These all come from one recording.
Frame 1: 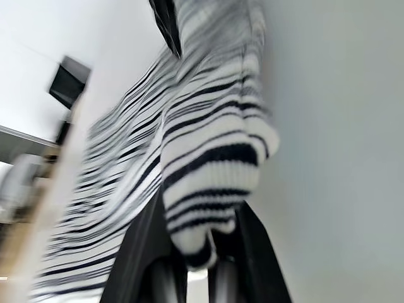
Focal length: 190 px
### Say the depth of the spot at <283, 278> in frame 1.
56 millimetres.

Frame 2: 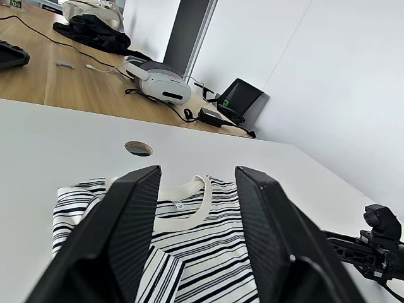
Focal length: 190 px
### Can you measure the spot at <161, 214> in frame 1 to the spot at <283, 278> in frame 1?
42 millimetres.

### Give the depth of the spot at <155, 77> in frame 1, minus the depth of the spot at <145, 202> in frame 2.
119 millimetres.

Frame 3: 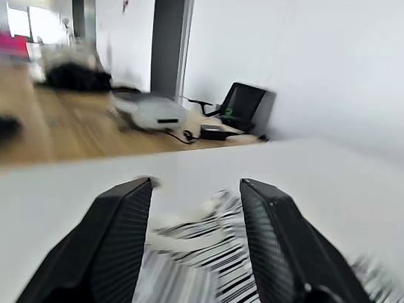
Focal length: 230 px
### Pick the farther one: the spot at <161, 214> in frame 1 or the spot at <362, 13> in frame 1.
The spot at <362, 13> in frame 1.

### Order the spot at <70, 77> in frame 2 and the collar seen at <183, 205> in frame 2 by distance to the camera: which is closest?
The collar seen at <183, 205> in frame 2.

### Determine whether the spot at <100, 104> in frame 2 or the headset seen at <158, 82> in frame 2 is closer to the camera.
The spot at <100, 104> in frame 2.

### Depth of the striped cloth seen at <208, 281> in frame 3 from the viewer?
229 millimetres.

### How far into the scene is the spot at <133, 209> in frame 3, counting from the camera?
76 millimetres.

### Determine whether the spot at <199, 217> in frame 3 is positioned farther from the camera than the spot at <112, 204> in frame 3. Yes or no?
Yes.

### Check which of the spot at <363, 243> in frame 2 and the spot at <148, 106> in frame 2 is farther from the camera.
The spot at <148, 106> in frame 2.

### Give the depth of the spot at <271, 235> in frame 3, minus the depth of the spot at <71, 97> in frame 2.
-382 millimetres.

